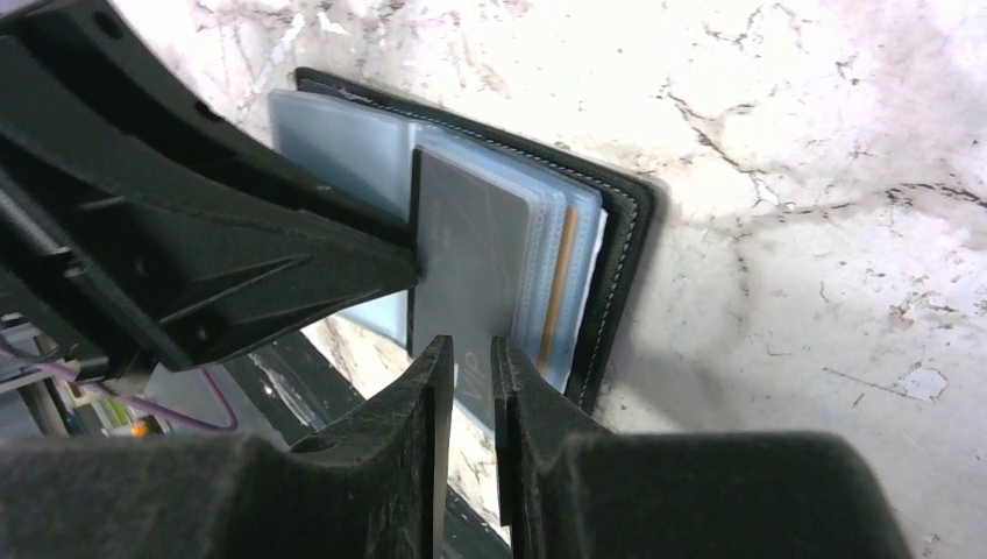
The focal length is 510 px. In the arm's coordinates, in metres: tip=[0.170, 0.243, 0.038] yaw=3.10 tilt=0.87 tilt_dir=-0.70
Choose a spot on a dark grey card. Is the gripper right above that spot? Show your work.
Dark grey card: pixel (474, 218)
Spot straight below the gripper: (501, 330)
Gap right in the image ~ -0.011 m
Gap up in the image ~ 0.034 m
Image right, in the arm's axes = (cos(yaw), sin(yaw)) = (cos(3.10), sin(3.10)) = (-0.999, 0.042)
Image up, in the arm's axes = (-sin(yaw), cos(yaw)) = (-0.042, -0.999)
Move = gap right * image right + gap up * image up = -0.011 * (-0.999, 0.042) + 0.034 * (-0.042, -0.999) = (0.010, -0.034) m
Target = tip + move = (0.170, 0.243) + (0.010, -0.034) = (0.180, 0.209) m
Distance to move = sqrt(0.010**2 + (-0.034)**2) = 0.035 m
Lined up (within 0.02 m)? 0.035 >= 0.02, so no
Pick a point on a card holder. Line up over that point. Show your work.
Card holder: pixel (625, 192)
Spot straight below the gripper: (501, 330)
Gap right in the image ~ 0.032 m
Gap up in the image ~ 0.046 m
Image right, in the arm's axes = (cos(yaw), sin(yaw)) = (cos(3.10), sin(3.10)) = (-0.999, 0.042)
Image up, in the arm's axes = (-sin(yaw), cos(yaw)) = (-0.042, -0.999)
Move = gap right * image right + gap up * image up = 0.032 * (-0.999, 0.042) + 0.046 * (-0.042, -0.999) = (-0.034, -0.045) m
Target = tip + move = (0.170, 0.243) + (-0.034, -0.045) = (0.136, 0.198) m
Distance to move = sqrt((-0.034)**2 + (-0.045)**2) = 0.056 m
Lined up before moving (within 0.02 m)? 0.056 >= 0.02, so no
